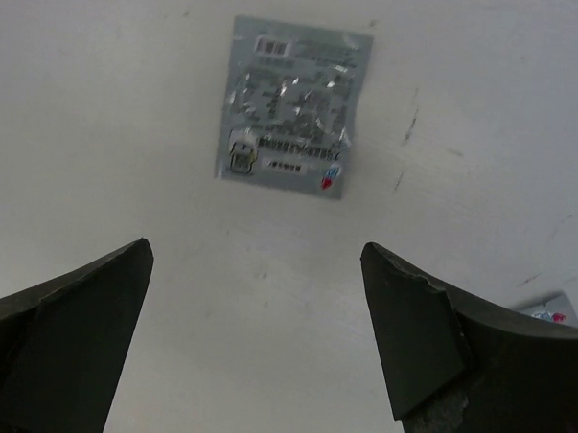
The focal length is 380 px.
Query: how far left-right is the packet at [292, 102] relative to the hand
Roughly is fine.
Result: Estimate: 2 cm to the right.
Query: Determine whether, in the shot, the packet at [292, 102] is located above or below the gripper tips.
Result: The packet at [292, 102] appears above the gripper tips in the shot.
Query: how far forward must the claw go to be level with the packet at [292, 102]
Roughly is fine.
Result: It's 13 cm.
